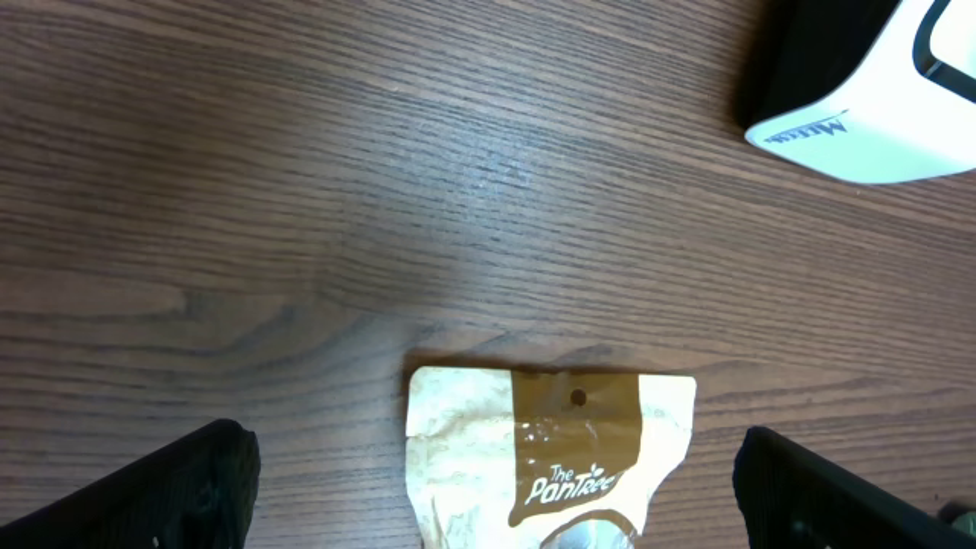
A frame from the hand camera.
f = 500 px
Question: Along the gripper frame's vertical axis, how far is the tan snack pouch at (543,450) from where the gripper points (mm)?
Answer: 83 millimetres down.

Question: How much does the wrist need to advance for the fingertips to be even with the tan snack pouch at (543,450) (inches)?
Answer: Roughly 3 inches.

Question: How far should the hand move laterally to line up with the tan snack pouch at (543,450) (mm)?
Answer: 23 millimetres to the right.

